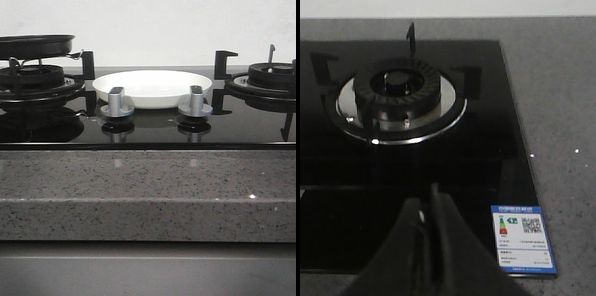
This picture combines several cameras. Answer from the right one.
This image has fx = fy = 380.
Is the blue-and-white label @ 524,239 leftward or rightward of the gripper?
right
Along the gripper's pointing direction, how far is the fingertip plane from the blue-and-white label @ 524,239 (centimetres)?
17.7
